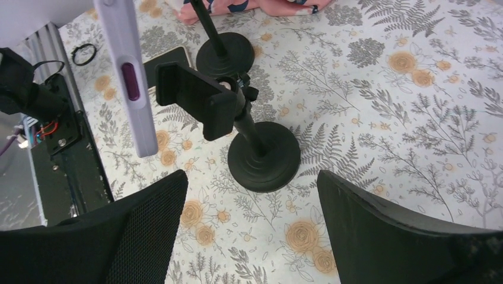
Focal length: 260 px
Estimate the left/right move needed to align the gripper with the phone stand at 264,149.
Right 16 millimetres

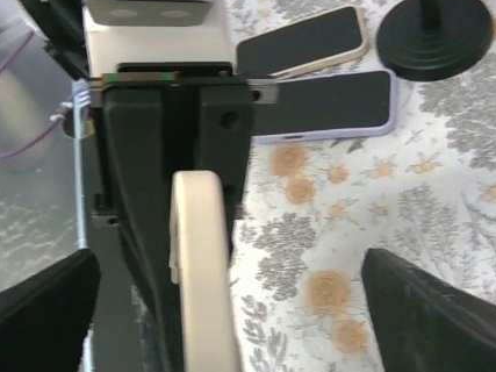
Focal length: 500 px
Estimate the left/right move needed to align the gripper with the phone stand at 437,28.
Right 201 millimetres

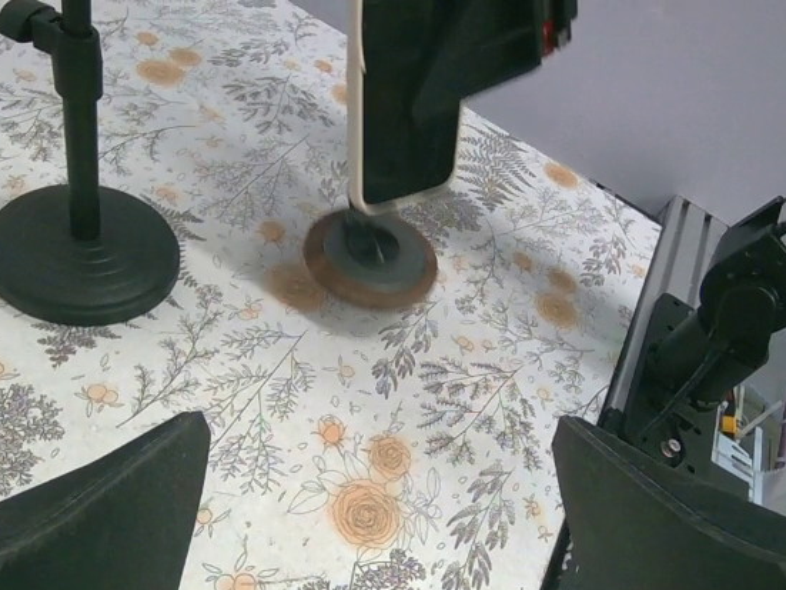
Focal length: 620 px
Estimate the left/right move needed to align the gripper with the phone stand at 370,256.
Left 14 millimetres

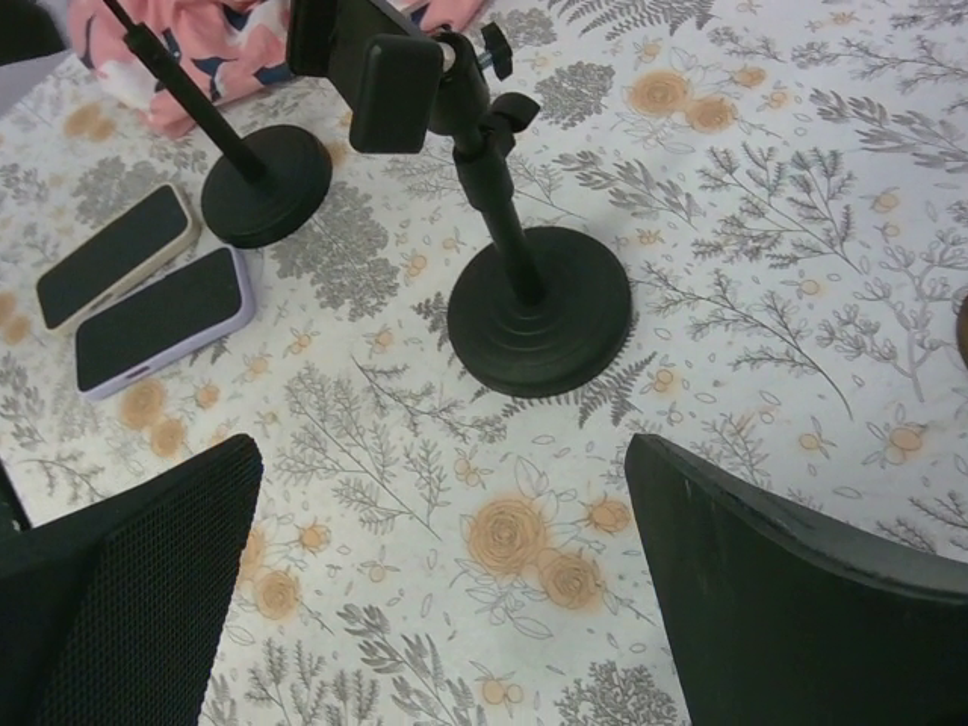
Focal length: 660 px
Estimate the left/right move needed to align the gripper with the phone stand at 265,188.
Left 141 millimetres

